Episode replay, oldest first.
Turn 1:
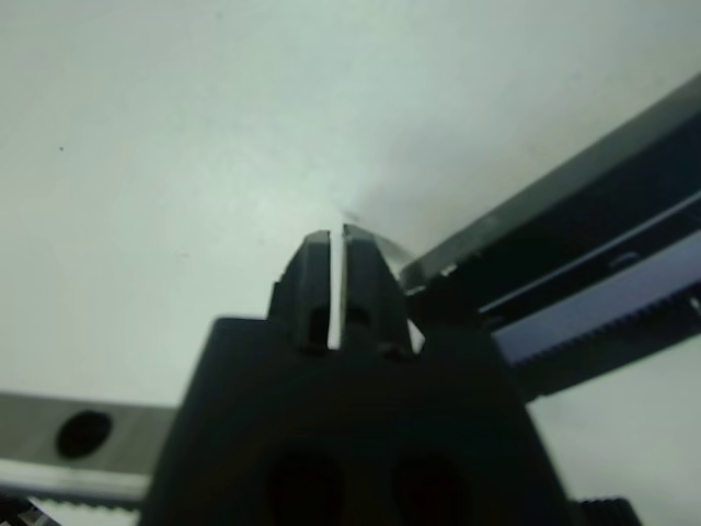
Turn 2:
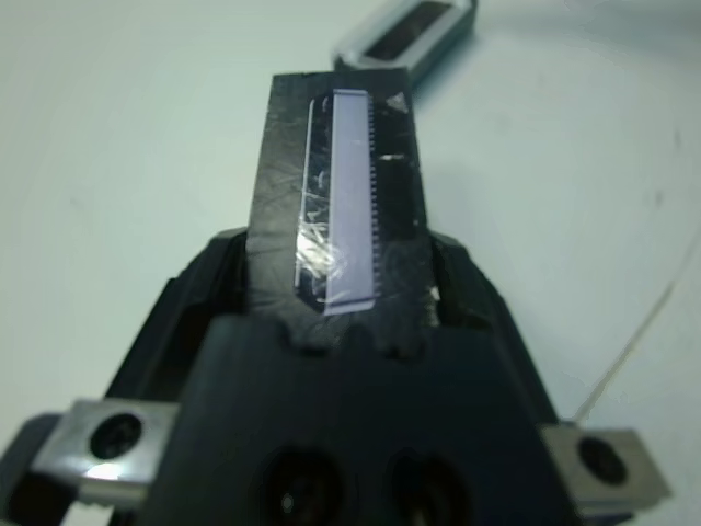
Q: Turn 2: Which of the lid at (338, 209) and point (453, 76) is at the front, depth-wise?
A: The lid at (338, 209)
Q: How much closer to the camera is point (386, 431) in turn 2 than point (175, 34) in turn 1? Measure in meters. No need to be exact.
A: 0.08 m
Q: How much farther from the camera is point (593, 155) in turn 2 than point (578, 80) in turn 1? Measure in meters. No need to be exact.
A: 0.07 m
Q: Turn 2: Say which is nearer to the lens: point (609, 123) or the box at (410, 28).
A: Point (609, 123)
